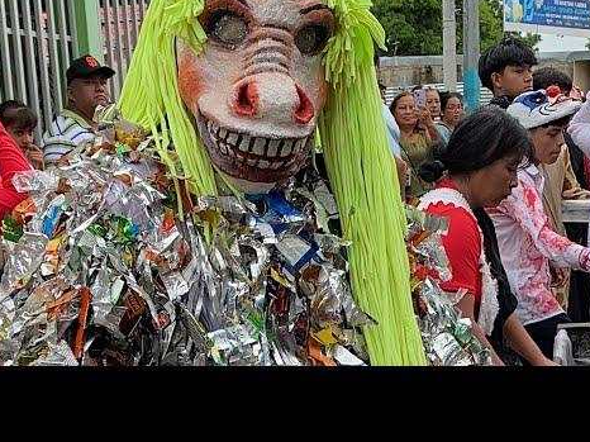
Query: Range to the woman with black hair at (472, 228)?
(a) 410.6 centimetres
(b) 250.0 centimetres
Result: a
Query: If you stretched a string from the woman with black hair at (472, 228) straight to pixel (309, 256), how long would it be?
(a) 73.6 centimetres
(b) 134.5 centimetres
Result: a
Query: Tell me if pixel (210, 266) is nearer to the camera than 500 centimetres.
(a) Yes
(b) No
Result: a
